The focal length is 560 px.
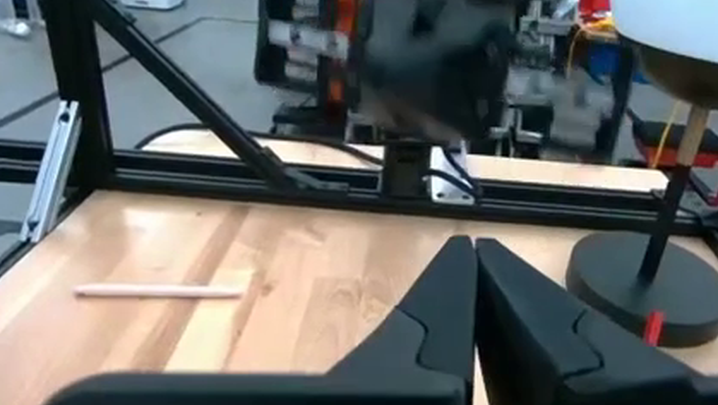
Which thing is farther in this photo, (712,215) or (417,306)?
(712,215)

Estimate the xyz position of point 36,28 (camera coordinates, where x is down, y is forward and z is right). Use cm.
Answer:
(-130.3, 426.9, -238.7)

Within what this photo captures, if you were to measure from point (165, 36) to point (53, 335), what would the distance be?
420.1cm

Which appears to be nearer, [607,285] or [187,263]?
[607,285]

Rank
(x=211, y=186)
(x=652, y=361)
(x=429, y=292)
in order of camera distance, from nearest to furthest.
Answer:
1. (x=652, y=361)
2. (x=429, y=292)
3. (x=211, y=186)

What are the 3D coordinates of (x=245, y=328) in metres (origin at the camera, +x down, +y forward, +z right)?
(0.105, 0.487, -0.094)

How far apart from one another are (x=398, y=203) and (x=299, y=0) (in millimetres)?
386

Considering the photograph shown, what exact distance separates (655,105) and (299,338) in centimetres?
326.1

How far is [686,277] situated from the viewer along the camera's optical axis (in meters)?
0.52

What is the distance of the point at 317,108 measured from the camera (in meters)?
2.78

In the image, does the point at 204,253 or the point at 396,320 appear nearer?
the point at 396,320

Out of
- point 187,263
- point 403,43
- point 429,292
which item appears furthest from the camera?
point 187,263

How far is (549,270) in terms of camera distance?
56.8cm

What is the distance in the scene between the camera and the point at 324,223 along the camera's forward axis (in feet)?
2.08

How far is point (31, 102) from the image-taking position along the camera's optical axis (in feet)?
10.08

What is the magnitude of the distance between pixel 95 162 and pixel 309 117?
2159mm

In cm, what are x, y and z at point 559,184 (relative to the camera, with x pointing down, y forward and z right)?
(-2.3, 70.1, 26.2)

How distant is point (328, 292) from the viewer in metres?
0.53

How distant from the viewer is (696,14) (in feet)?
1.17

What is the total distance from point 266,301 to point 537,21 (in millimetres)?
1833

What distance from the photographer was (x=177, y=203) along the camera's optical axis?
2.157 feet

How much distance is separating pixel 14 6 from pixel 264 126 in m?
2.67

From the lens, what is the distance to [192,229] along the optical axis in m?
0.61
